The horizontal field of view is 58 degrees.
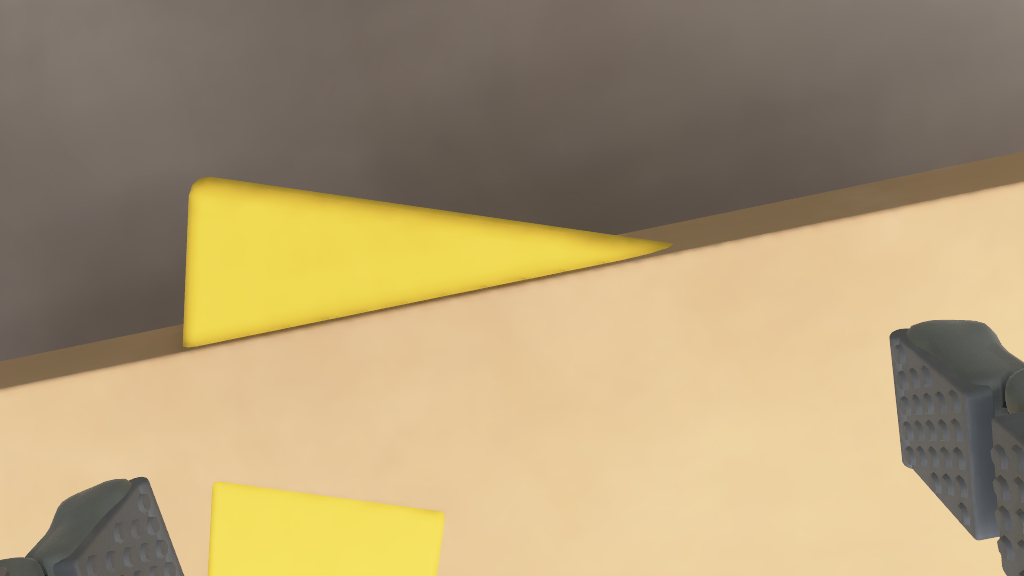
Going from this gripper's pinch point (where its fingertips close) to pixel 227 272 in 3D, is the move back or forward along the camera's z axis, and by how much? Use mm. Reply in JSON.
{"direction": "forward", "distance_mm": 178}

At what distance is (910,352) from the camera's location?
5.21 inches

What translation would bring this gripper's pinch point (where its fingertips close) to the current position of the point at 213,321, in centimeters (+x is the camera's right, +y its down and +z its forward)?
(-10.7, -1.6, 18.3)

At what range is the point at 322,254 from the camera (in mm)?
322

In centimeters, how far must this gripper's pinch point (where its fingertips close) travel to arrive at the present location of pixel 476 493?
20.4

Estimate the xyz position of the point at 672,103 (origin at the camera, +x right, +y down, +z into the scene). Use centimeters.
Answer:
(17.8, -20.4, 103.0)

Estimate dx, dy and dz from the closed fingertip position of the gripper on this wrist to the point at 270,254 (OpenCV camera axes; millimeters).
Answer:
(-85, -40, 175)

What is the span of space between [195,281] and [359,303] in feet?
0.190

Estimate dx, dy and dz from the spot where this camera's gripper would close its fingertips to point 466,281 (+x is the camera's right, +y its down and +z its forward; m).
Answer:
(-0.017, -0.030, 0.177)

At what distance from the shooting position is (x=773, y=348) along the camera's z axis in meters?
0.326

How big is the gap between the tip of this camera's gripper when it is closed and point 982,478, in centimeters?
6.5

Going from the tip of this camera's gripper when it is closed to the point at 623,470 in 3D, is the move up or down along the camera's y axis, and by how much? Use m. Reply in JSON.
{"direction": "down", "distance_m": 0.039}

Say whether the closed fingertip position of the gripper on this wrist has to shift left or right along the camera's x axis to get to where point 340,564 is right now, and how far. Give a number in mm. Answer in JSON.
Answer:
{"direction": "left", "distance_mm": 67}

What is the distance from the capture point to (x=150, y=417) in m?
0.337

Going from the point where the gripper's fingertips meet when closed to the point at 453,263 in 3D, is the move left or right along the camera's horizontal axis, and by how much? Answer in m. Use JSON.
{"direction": "left", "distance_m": 0.022}

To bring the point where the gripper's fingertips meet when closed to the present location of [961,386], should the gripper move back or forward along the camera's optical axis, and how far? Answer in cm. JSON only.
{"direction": "back", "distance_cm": 2.9}

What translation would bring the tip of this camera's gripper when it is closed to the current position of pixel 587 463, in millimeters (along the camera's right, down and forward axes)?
(26, 36, 193)

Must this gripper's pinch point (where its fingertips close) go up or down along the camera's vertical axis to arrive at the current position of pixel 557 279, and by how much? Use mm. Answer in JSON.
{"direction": "up", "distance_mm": 31}

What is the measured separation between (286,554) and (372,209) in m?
0.137

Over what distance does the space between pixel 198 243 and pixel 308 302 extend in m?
0.043
